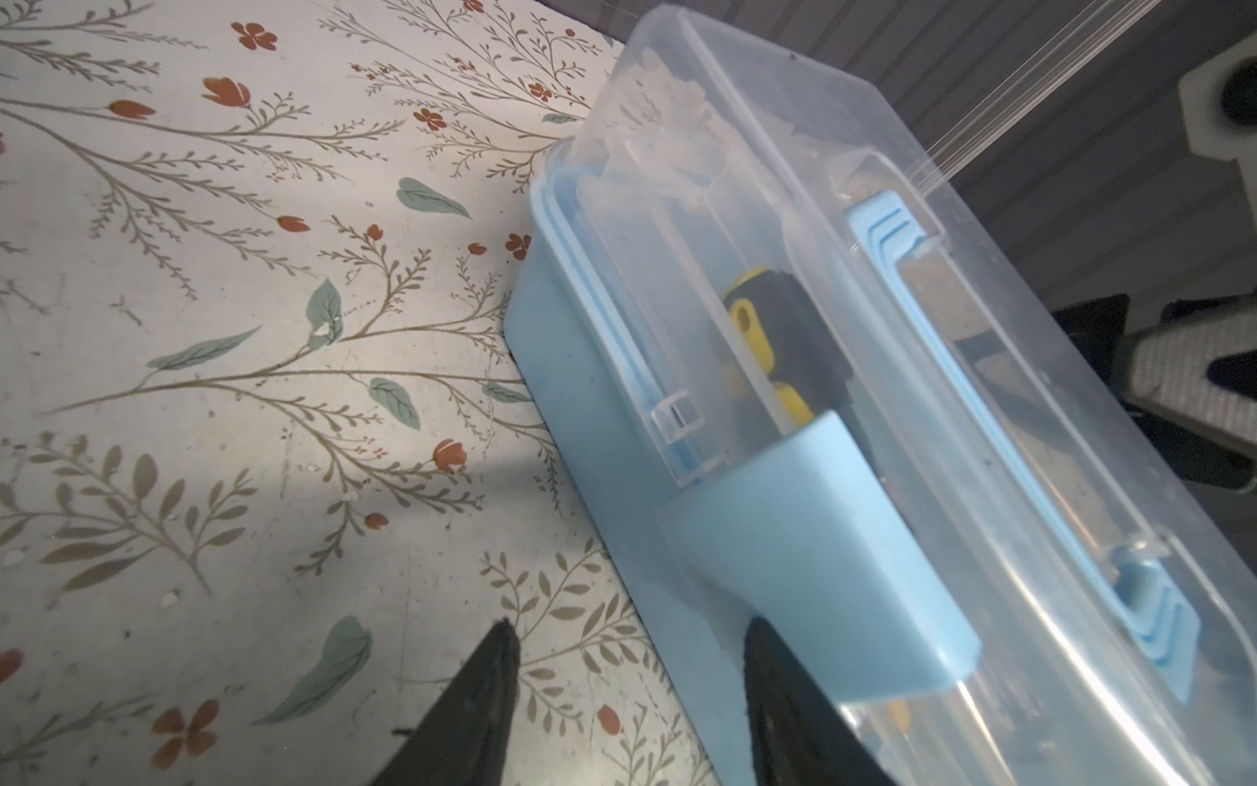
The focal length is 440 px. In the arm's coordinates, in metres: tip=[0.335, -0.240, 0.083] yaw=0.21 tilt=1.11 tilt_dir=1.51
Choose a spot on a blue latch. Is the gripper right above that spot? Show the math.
Blue latch: pixel (817, 545)
Where the gripper would land: (525, 669)
Gap right in the picture ≈ 0.024 m
Gap up in the picture ≈ 0.014 m
Picture right, in the arm's axes = (cos(yaw), sin(yaw)) = (cos(0.21), sin(0.21)) = (0.978, 0.208)
Picture up, in the arm's axes = (-sin(yaw), cos(yaw)) = (-0.208, 0.978)
Move = gap right · picture right + gap up · picture up = 0.024 · (0.978, 0.208) + 0.014 · (-0.208, 0.978) = (0.021, 0.019) m
Goal = tip + move = (0.335, -0.240) + (0.021, 0.019) = (0.356, -0.221) m
Distance to move = √(0.021² + 0.019²) = 0.028 m
Lined up (within 0.02 m)? 0.028 ≥ 0.02, so no
